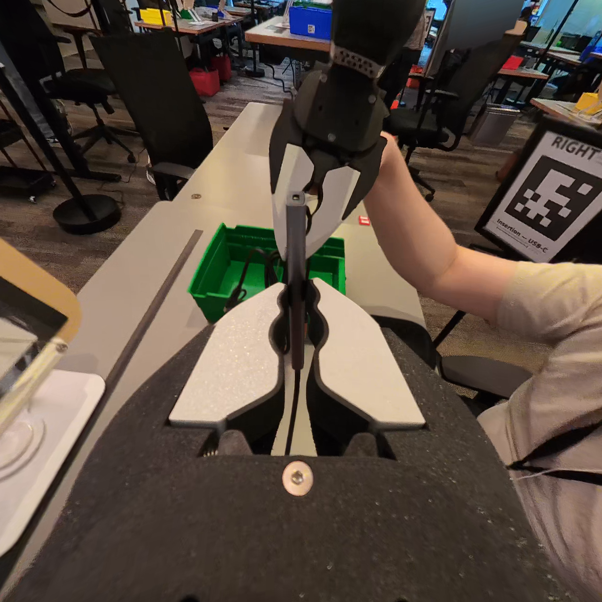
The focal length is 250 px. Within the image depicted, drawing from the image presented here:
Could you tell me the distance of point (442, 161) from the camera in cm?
294.2

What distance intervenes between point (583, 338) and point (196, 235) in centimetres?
77.7

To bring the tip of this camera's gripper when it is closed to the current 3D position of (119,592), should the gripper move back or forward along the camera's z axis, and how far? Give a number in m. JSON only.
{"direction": "back", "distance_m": 0.107}

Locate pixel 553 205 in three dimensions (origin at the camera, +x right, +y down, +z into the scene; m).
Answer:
(0.616, -0.232, 0.615)

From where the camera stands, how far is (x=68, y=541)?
0.044m

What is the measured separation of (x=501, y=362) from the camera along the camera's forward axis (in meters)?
0.650

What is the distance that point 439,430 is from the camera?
6.2 centimetres

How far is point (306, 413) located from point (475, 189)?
121.10 inches

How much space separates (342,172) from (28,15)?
311.9cm

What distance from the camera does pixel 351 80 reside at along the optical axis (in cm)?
19.3

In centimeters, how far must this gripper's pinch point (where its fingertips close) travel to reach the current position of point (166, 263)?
58.0

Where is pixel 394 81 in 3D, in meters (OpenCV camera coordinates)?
(0.650, -1.522, 1.755)

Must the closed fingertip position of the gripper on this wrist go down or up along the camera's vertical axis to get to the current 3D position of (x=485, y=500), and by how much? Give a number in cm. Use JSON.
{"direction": "down", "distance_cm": 4.8}

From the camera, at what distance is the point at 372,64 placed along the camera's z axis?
0.169 meters

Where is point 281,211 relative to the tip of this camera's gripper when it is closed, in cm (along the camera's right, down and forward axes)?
(-1.5, -6.5, 6.4)

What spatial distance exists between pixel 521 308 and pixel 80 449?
26.12 inches

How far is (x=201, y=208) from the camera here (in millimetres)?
774

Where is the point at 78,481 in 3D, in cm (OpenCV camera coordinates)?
(-4.5, 3.7, 5.2)

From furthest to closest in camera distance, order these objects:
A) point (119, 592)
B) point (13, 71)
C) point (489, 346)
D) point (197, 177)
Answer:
point (13, 71)
point (489, 346)
point (197, 177)
point (119, 592)

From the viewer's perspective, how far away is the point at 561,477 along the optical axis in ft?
1.090

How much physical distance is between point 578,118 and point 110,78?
3122mm

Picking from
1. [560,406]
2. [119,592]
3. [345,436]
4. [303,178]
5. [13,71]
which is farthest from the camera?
[13,71]

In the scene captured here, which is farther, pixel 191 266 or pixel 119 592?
pixel 191 266

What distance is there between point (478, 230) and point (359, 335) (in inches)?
36.71

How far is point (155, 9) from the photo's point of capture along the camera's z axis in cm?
291.5

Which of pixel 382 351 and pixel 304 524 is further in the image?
pixel 382 351

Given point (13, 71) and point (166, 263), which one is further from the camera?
point (13, 71)
